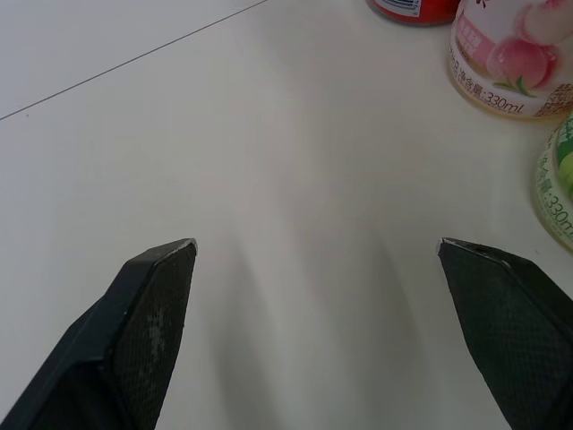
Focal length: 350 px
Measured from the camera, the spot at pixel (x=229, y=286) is 133mm away.
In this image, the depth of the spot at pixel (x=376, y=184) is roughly 139mm.
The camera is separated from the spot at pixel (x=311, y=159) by 149mm.
